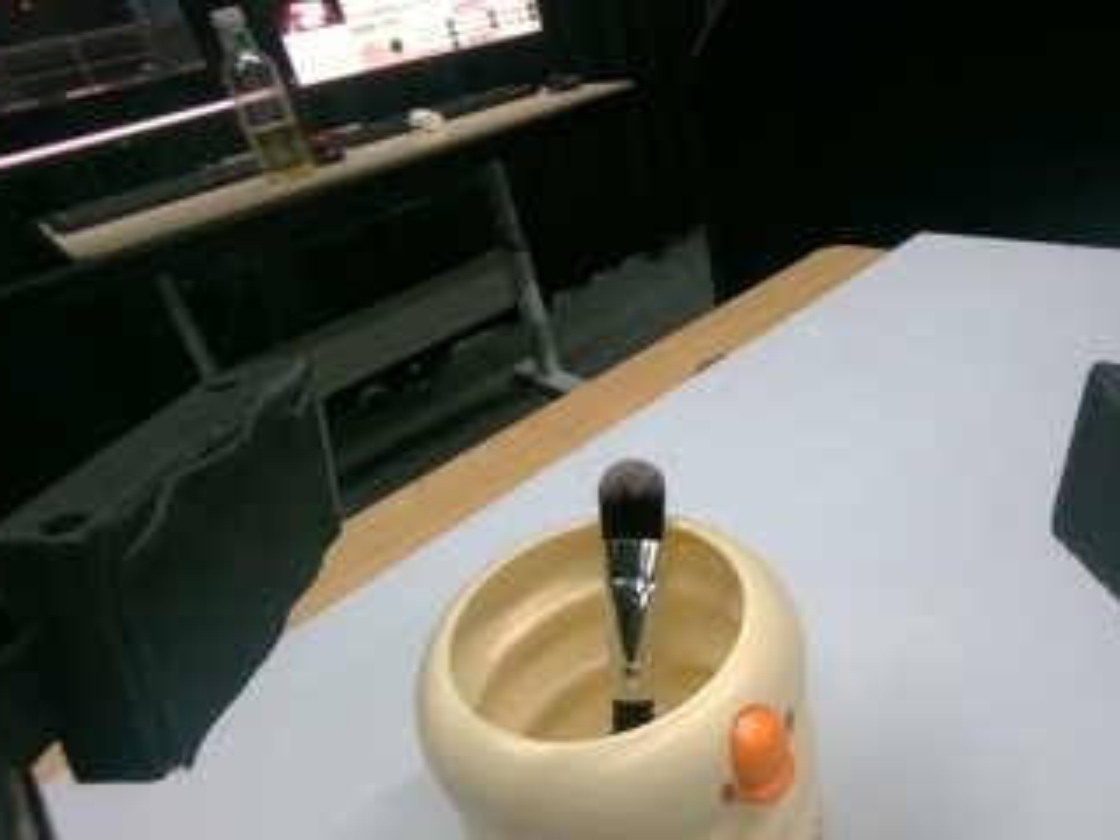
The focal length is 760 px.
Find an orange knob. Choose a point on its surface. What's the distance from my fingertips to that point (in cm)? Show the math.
Where the fingertips would meet: at (708, 433), depth ≈ 11.2 cm
Orange knob: at (757, 754), depth ≈ 16.4 cm
Ahead = object depth − fingertip depth = 16.4 − 11.2 = 5.2 cm
Right of the fingertips ≈ 1.5 cm
Down from the fingertips ≈ 7.0 cm
Straight-line distance = √(ahead² + right² + down²) = √(5.2² + 1.5² + 7.0²) = 8.8 cm
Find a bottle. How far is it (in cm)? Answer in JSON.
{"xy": [267, 110], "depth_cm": 117.0}
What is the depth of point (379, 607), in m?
0.370
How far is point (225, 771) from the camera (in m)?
0.299
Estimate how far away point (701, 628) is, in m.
0.245
